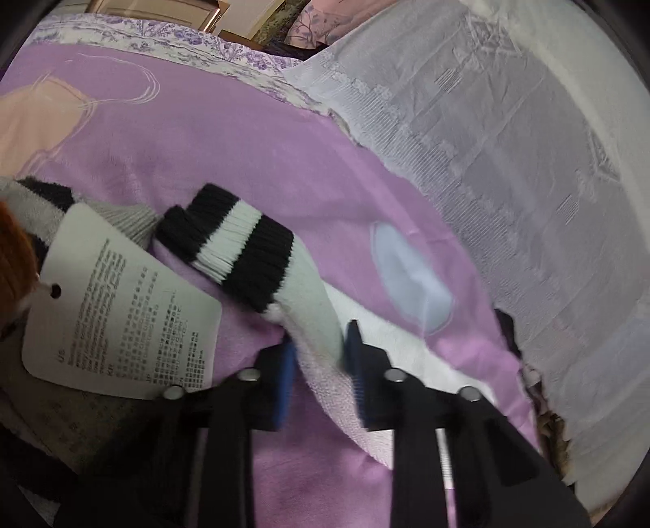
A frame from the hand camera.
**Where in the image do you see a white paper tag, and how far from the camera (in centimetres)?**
x=122, y=309, 5.6 cm

